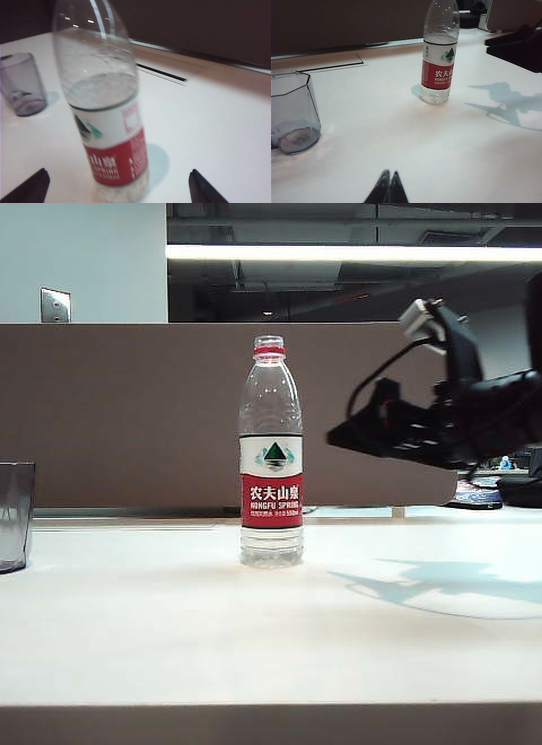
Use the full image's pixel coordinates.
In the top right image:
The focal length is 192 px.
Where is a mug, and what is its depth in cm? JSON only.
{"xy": [292, 114], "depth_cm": 25.2}
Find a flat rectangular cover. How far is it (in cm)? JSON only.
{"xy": [326, 64], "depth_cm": 58.1}
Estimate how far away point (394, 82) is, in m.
0.493
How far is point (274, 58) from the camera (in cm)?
60.3
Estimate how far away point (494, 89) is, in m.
0.470
